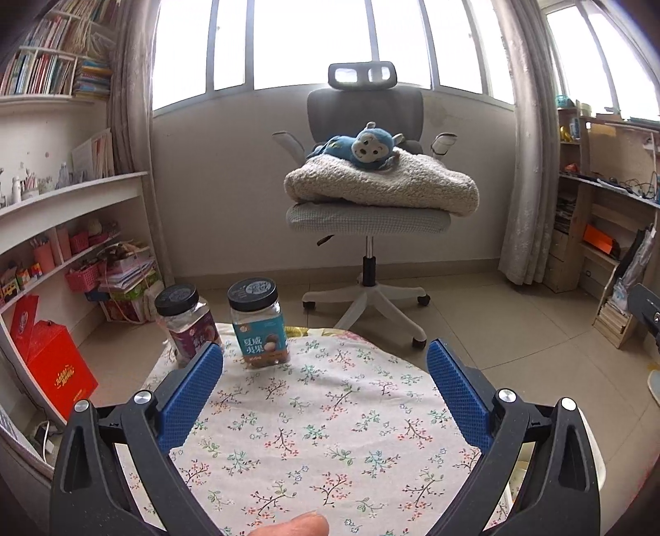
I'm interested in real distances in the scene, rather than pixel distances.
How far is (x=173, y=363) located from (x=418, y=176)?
753 millimetres

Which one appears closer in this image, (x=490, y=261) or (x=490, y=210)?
(x=490, y=210)

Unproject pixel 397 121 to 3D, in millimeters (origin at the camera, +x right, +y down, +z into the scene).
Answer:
(312, -651, 925)

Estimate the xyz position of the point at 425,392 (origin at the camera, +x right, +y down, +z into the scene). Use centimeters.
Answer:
(18.2, 21.6, 39.9)

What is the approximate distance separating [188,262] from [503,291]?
1836 millimetres

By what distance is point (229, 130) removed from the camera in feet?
3.553

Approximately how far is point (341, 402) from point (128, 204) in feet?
4.690

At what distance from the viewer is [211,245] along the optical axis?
131.9 cm

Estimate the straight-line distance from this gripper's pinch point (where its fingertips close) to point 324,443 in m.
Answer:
0.294

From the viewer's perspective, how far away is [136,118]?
2.829 feet

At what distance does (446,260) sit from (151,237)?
171.3 cm

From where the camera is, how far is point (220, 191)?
3.964 feet

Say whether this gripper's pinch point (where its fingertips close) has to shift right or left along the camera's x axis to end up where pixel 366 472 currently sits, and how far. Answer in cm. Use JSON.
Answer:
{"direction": "right", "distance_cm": 5.7}

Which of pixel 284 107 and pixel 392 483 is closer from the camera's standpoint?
pixel 392 483

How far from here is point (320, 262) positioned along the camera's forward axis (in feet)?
4.577

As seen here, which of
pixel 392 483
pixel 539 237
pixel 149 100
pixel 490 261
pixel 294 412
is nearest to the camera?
pixel 392 483

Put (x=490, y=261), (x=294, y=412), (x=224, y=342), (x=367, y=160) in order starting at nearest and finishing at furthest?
(x=294, y=412) → (x=224, y=342) → (x=367, y=160) → (x=490, y=261)

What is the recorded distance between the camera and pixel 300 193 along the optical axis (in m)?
0.698

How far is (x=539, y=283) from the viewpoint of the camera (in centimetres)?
121.8

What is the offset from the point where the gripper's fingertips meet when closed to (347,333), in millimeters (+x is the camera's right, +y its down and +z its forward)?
(53, 107, 451)

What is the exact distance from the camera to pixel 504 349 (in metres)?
0.788

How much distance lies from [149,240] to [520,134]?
2.114 m

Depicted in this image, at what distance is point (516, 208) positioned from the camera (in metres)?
1.082

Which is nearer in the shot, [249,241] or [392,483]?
[392,483]

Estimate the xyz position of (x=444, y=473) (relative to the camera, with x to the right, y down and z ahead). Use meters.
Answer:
(0.167, 0.281, 0.244)

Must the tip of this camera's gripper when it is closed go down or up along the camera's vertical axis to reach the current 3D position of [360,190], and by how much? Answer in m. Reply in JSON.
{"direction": "up", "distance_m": 0.251}

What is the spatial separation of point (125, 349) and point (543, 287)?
7.696 ft
